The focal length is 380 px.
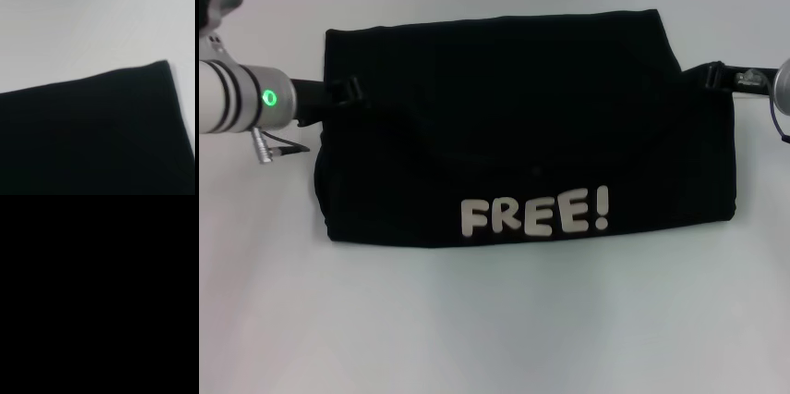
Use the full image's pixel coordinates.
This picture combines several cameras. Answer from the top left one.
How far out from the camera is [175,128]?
38.1 cm

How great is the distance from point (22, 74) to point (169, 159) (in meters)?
0.246

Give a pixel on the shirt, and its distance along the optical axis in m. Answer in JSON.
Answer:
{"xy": [46, 155], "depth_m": 0.392}

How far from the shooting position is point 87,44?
533mm

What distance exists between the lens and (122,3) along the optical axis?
600 mm

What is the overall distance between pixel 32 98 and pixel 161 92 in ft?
0.515

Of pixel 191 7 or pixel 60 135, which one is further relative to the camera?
pixel 191 7

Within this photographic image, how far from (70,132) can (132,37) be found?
0.181 meters

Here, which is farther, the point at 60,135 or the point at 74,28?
the point at 74,28

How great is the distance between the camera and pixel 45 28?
0.599 metres

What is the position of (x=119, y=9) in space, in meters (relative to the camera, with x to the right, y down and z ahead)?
(0.034, -0.137, 0.590)

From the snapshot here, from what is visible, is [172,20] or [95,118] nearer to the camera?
[95,118]

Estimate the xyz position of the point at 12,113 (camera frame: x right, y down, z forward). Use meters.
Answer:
(-0.101, 0.020, 0.455)

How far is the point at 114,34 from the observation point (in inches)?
21.07

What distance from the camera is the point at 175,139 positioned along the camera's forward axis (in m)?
0.371

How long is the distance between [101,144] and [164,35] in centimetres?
19.4

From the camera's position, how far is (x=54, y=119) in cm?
43.1

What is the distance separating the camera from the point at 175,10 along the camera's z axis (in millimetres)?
549
